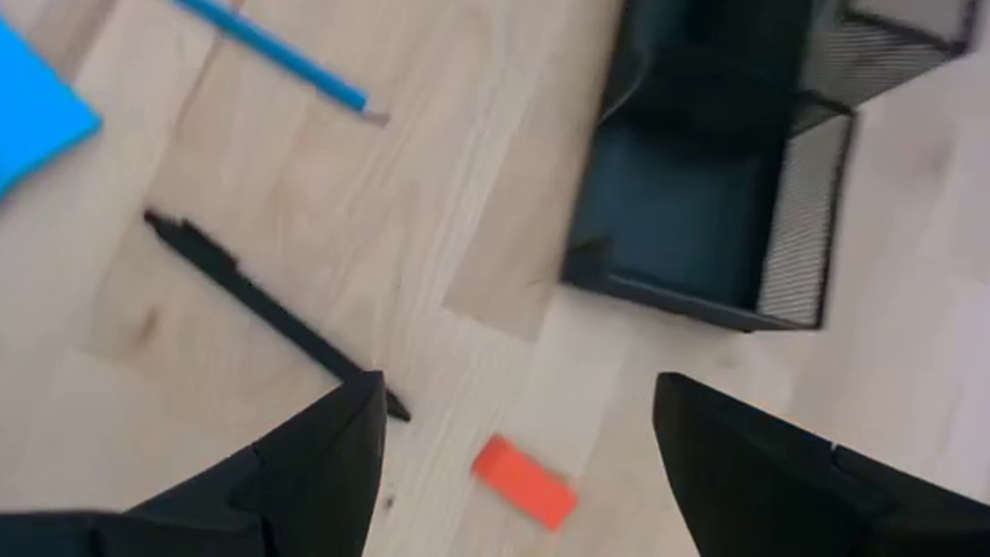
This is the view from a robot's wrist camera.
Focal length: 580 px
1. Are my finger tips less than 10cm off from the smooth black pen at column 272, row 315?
Nope
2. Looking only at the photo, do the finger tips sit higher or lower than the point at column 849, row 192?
Lower
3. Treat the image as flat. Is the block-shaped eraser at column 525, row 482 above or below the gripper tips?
Below
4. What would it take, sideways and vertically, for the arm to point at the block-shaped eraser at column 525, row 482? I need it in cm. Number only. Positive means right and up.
[1.9, -12.1]
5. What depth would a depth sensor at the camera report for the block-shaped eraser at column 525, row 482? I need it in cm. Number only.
26.9
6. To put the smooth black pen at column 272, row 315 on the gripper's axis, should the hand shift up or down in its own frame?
down
